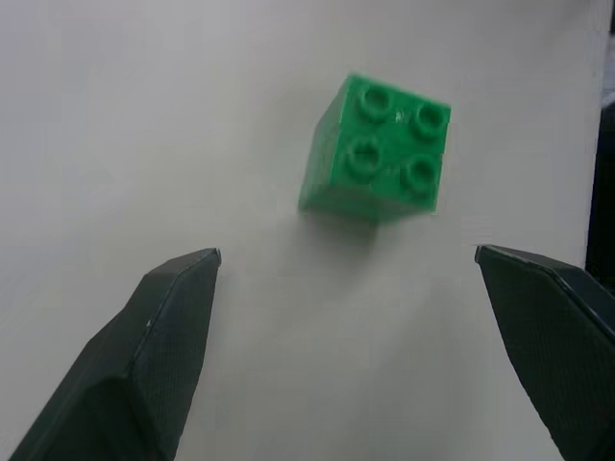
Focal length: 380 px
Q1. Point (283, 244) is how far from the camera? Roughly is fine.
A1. Roughly 12 cm

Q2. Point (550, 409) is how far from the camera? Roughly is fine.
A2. Roughly 7 cm

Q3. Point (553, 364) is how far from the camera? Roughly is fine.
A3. Roughly 7 cm

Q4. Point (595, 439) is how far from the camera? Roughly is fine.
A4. Roughly 6 cm

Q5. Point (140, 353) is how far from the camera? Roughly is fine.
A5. Roughly 6 cm

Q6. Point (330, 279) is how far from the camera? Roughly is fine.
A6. Roughly 12 cm

